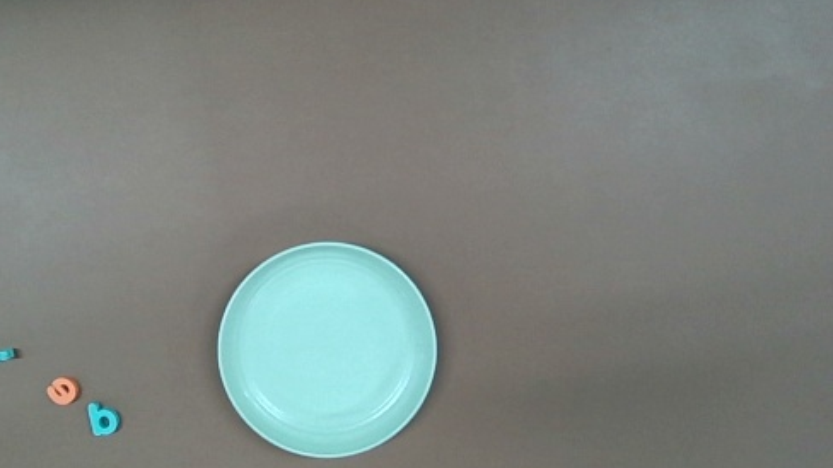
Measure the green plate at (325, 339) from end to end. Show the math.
Physical span ≈ 19.8 cm
Endpoints: (219, 350), (436, 350)
Apparent span = 436 − 219 = 217 px
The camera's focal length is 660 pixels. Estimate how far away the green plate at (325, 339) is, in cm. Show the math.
Depth = focal length × physical span / apparent span = 660 × 19.8 / 217 = 60.2 cm
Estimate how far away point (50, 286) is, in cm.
62.3
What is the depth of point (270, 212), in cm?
61.7
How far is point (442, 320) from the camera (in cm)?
62.3
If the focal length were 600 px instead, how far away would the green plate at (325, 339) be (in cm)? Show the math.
Depth = focal length × physical span / apparent span = 600 × 19.8 / 217 = 54.7 cm
